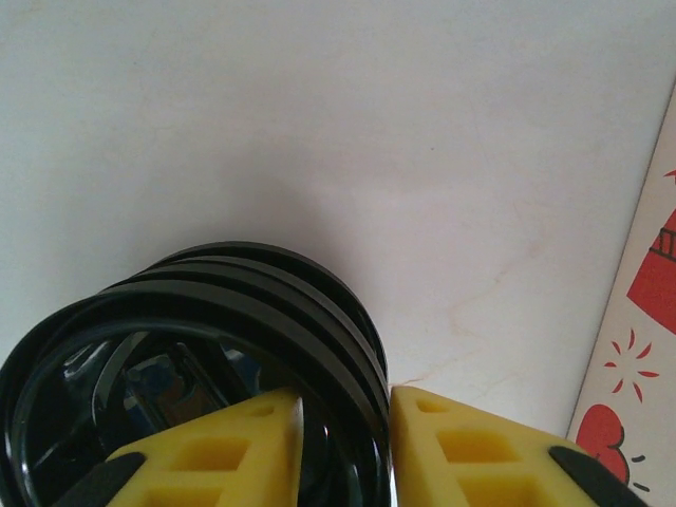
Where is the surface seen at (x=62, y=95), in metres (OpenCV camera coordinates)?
(-0.083, -0.048, 0.124)

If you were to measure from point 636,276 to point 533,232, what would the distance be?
1.72 inches

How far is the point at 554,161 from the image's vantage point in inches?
6.12

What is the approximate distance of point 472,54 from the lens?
0.143 m

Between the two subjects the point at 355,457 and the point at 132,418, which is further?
the point at 132,418

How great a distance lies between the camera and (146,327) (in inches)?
3.39

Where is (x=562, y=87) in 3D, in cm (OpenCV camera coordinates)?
(8.2, -6.1, 15.1)

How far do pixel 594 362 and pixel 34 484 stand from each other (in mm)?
192

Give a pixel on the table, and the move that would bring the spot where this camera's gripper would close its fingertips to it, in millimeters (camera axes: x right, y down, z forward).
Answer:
(317, 116), offset (-9, -80, 45)

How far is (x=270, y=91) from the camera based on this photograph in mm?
134

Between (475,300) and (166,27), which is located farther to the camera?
(475,300)

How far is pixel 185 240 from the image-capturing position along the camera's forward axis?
0.452 ft

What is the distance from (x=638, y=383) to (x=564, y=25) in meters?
0.132

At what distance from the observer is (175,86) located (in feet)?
0.424

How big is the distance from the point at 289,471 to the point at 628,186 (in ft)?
0.541

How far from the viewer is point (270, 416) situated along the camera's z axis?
0.076m

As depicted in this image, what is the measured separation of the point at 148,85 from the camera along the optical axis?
5.03 inches

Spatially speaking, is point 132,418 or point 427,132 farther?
point 427,132
